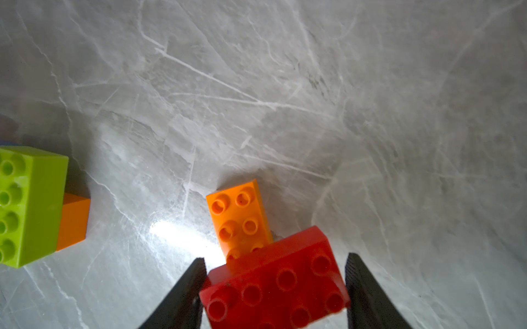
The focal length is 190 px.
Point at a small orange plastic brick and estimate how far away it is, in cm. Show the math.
Location: (238, 216)
Opposite edges: (214, 229), (264, 212)
Size in the image = sqrt((264 - 214)^2 + (229 - 212)^2) = 53 px
Real size: about 3.3 cm
Distance from the camera = focal length * real size / size in the image = 190 * 3.3 / 53 = 11.8 cm
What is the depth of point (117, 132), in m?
0.142
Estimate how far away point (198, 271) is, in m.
0.086
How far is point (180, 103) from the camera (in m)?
0.136
